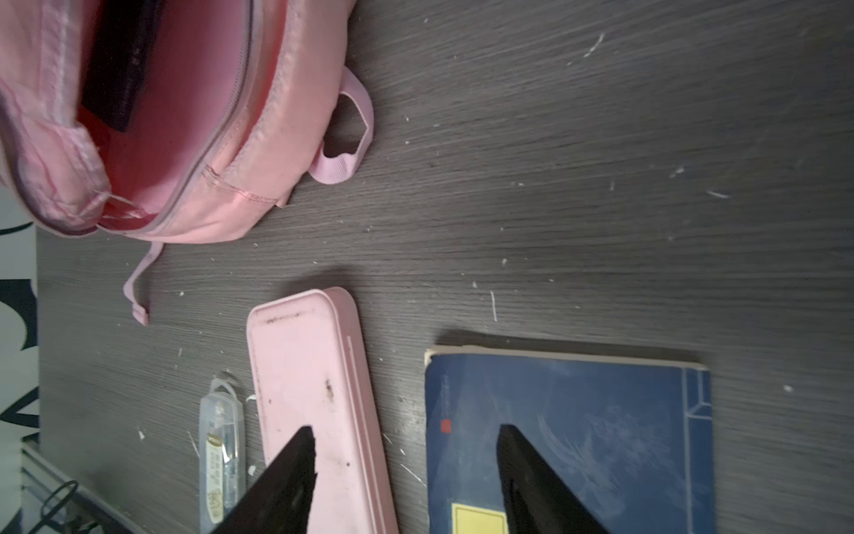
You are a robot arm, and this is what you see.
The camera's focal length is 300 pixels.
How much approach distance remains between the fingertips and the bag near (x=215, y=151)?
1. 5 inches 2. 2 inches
1
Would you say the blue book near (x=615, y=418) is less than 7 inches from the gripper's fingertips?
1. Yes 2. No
1
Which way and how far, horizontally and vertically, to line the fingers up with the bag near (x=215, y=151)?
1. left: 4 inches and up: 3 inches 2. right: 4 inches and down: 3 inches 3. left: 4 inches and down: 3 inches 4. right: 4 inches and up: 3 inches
1
